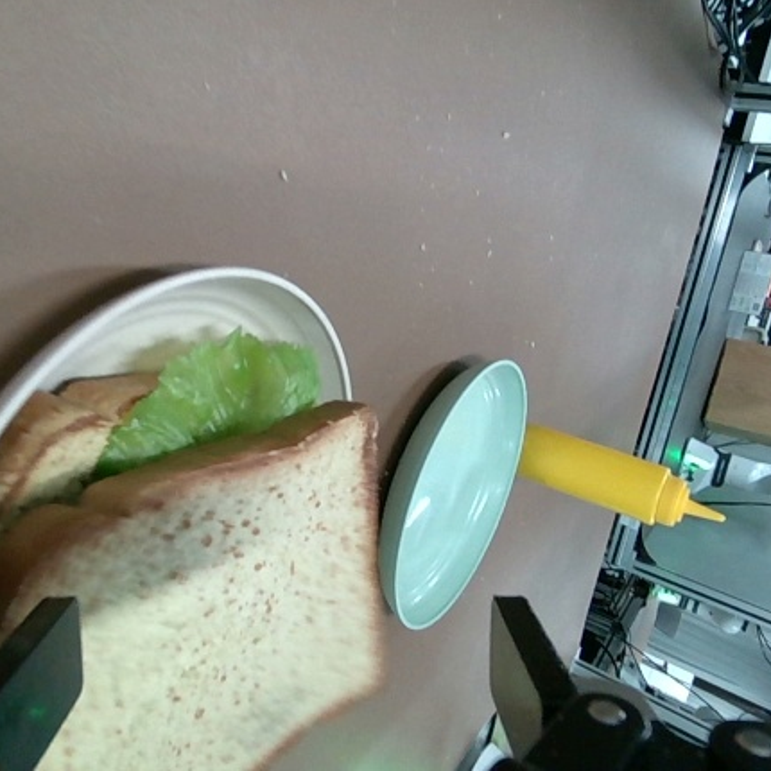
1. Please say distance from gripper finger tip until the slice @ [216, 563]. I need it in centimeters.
5.1
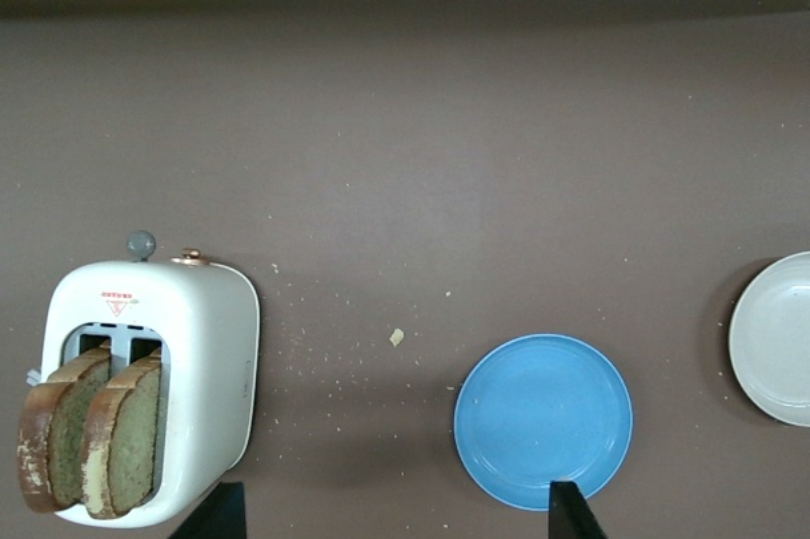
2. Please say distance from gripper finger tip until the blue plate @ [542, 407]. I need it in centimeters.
44.7
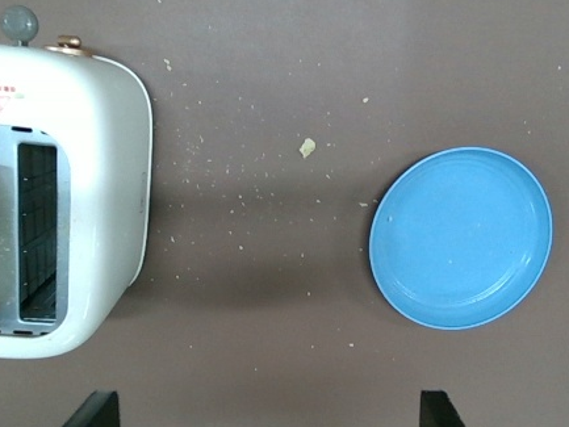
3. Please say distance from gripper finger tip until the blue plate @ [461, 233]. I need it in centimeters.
42.6
